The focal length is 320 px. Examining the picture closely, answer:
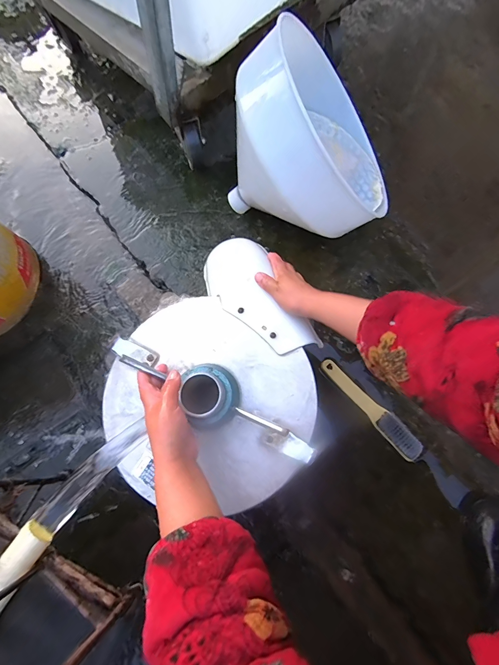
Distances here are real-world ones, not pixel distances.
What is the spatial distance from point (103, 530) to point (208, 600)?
1.306 ft

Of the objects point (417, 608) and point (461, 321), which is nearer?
point (461, 321)

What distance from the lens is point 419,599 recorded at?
51.8 cm

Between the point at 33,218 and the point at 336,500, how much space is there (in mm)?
899

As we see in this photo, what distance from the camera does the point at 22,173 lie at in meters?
0.804

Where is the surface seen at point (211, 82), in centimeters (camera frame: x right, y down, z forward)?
(-7.4, -49.5, 63.4)

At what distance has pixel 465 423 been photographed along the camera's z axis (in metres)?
0.310

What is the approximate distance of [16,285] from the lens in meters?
0.648

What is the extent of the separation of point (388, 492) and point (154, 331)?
1.578ft

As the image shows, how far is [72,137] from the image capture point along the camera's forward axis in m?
0.817

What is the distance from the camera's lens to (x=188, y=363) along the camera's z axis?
19.74 inches

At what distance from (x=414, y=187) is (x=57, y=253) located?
32.74 inches

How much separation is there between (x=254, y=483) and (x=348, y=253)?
495mm

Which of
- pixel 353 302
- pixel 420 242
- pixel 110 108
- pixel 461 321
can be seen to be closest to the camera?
pixel 461 321

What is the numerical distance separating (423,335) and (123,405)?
0.423m

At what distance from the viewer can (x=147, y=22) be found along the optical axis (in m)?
0.477

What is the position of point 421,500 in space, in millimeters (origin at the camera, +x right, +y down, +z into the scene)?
(292, 285, 544)

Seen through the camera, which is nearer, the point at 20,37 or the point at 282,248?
the point at 282,248

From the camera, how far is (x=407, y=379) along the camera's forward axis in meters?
0.353

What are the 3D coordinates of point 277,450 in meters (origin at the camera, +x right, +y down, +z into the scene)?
(0.039, 0.168, 0.455)

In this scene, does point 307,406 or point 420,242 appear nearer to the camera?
point 307,406

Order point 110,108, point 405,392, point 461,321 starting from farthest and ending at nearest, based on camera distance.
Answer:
point 110,108 → point 405,392 → point 461,321

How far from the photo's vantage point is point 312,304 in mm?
461
